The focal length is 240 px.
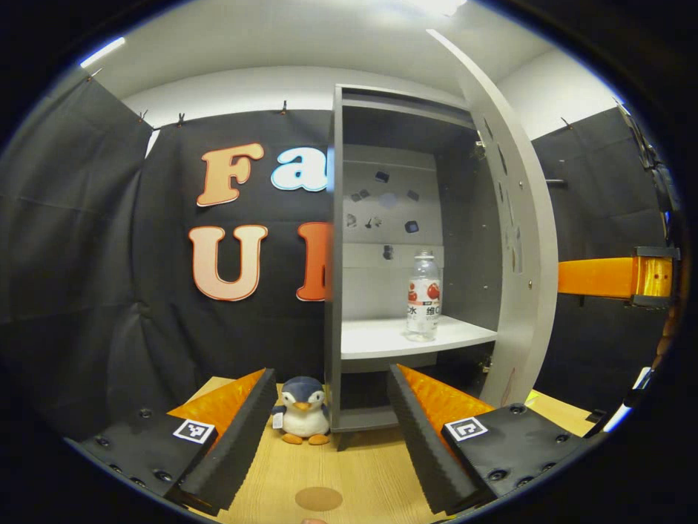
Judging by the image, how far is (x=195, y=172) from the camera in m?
0.75

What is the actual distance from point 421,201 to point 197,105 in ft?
4.21

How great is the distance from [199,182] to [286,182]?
361 mm

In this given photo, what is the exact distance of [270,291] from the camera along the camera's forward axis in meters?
0.71

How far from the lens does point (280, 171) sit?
2.527 feet

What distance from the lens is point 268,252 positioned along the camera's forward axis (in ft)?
2.38

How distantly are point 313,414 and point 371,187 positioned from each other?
2.108 ft

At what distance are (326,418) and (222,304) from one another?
21.02 inches

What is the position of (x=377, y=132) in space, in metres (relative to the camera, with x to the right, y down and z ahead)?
(0.073, -0.341, 0.475)

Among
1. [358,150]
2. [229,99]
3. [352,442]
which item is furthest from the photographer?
[229,99]

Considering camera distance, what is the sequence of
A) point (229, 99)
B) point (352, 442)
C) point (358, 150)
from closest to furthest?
point (352, 442) < point (358, 150) < point (229, 99)

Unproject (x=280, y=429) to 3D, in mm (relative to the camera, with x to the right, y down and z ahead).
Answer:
(-144, 428, 392)

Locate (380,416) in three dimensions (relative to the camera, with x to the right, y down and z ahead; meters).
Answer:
(0.063, 0.306, 0.332)

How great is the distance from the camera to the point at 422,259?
386mm

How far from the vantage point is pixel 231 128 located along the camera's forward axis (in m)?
0.79

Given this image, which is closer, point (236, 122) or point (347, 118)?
point (347, 118)

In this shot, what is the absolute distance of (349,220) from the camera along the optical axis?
2.029ft

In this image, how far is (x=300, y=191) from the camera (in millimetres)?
748

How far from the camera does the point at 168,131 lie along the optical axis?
73.5 cm

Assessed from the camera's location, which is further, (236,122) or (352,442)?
(236,122)

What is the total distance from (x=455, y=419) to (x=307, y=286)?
2.184 feet

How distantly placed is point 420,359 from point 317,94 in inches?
50.65

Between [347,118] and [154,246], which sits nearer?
[347,118]
